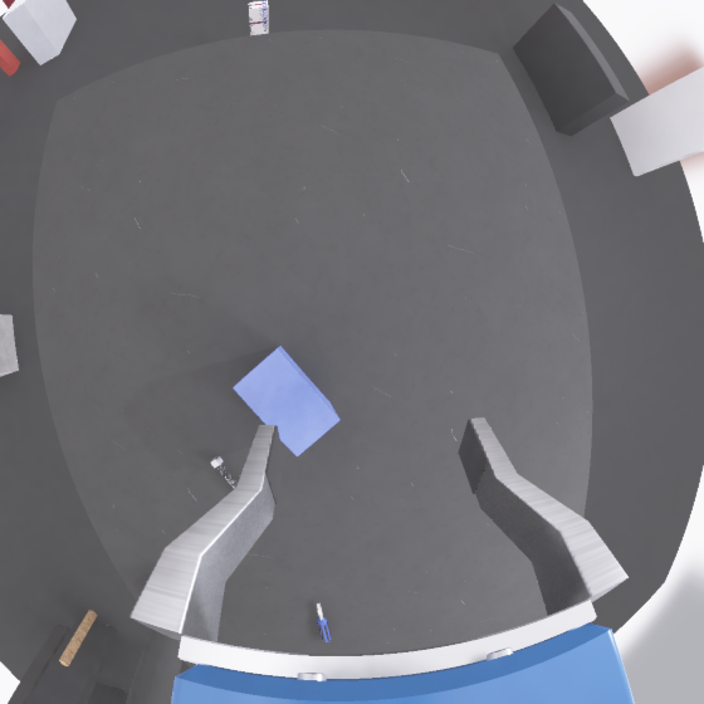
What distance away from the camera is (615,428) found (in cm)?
148.9

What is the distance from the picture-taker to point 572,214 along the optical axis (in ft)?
4.420

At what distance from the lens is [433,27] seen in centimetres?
115.5

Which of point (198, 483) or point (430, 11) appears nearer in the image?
point (198, 483)

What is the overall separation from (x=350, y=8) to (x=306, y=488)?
7.380ft

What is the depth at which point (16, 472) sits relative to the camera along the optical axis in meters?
0.873

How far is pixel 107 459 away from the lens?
0.948ft

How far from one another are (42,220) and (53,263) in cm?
7.4

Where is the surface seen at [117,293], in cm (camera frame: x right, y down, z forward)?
(-26.2, -6.5, 28.5)

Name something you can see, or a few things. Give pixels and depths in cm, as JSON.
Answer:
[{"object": "block", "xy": [287, 401], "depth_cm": 25.3}, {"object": "screwdriver", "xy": [323, 625], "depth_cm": 33.5}, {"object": "bolt", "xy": [223, 470], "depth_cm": 30.8}]

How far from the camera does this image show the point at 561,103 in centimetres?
118.1

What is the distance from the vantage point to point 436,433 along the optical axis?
0.361 meters

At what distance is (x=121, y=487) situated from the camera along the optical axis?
0.961 ft

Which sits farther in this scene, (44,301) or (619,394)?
(619,394)

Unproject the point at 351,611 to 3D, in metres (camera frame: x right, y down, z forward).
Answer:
(-0.001, 0.376, 0.355)

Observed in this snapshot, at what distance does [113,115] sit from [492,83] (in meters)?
0.579

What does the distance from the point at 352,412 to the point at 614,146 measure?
108.88 inches

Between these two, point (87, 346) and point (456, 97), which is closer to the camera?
point (87, 346)
